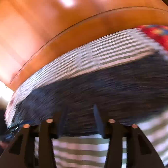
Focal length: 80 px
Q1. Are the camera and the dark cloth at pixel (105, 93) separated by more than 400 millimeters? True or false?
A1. False

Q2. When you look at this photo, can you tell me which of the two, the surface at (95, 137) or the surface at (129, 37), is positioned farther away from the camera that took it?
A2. surface at (129, 37)

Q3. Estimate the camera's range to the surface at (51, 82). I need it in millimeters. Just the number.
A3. 356

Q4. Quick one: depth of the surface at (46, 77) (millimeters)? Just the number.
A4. 423

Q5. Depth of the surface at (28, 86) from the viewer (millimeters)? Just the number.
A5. 552

